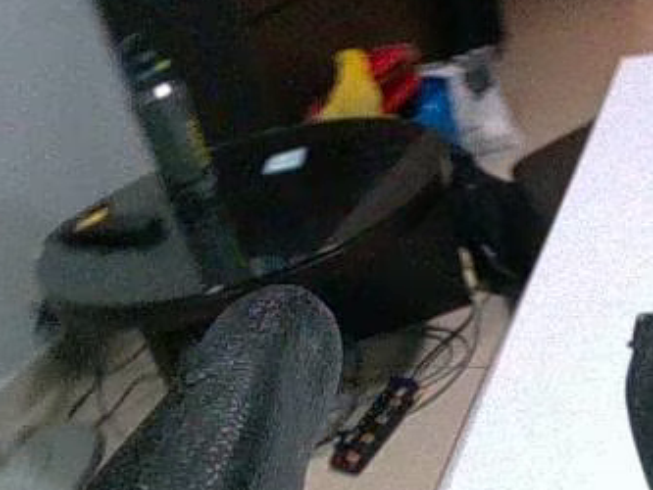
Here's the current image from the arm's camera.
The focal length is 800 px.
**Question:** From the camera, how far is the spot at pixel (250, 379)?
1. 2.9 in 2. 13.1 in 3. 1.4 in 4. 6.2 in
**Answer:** 1.

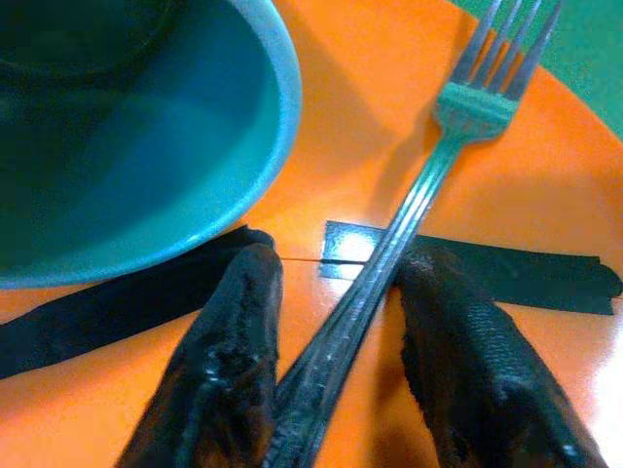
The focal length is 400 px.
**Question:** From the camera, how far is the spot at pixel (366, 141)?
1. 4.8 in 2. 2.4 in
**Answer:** 1.

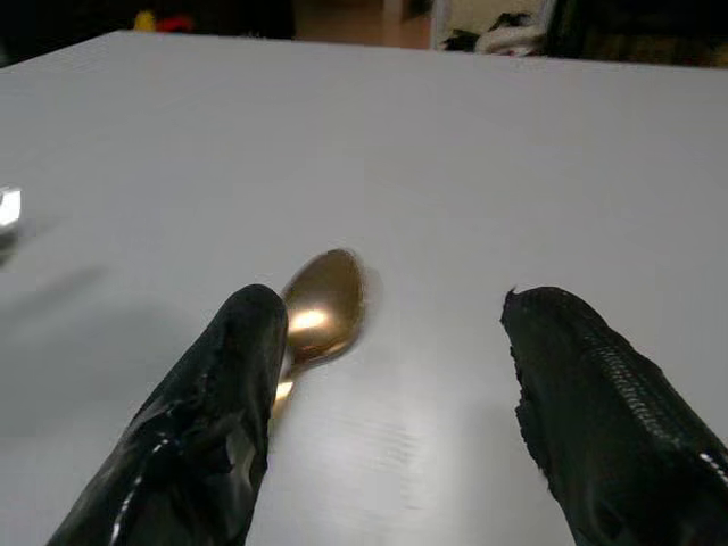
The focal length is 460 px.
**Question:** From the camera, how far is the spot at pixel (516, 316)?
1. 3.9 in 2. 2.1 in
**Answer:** 1.

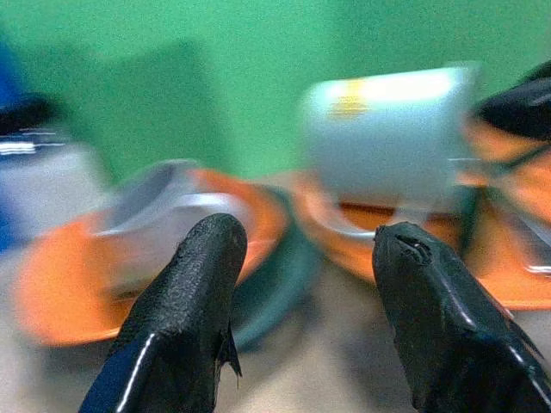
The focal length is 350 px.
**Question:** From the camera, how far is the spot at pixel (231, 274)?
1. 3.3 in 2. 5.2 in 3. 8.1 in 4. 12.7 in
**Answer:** 1.

